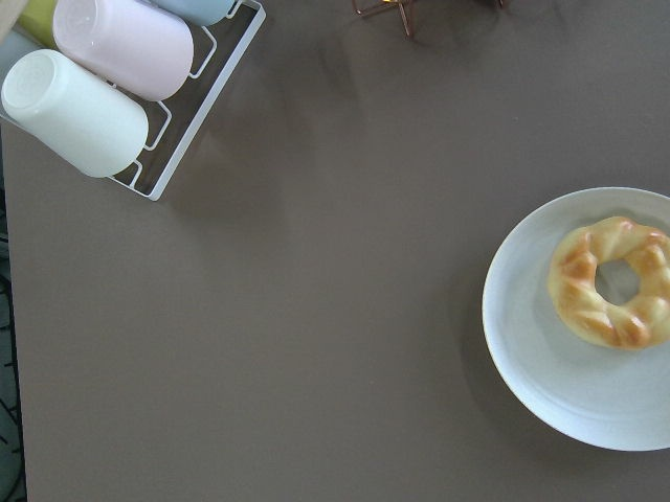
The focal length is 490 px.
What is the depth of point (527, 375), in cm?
38.8
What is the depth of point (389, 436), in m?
0.404
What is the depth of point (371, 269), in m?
0.434
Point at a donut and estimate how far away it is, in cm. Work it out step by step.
Location: (635, 324)
Edges: (608, 218), (608, 346)
Size in pixels = 346 - 218 = 128 px
Physical size: about 10.0 cm
Depth = focal length * physical size / size in pixels = 490 * 10.0 / 128 = 38.3 cm
